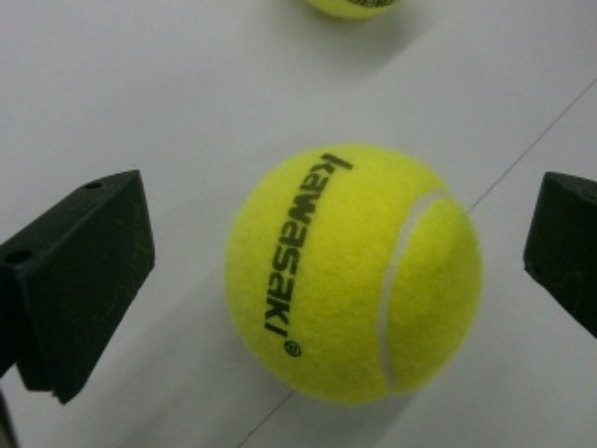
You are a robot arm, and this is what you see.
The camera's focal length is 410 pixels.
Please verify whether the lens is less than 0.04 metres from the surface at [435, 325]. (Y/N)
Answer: N
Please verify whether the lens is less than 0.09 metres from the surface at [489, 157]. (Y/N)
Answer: N
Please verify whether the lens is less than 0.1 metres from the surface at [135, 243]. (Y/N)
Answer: Y
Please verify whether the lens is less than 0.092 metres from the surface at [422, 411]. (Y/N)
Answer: N
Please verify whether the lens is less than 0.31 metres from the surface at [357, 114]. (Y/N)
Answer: Y
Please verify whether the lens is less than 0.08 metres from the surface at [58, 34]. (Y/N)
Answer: N
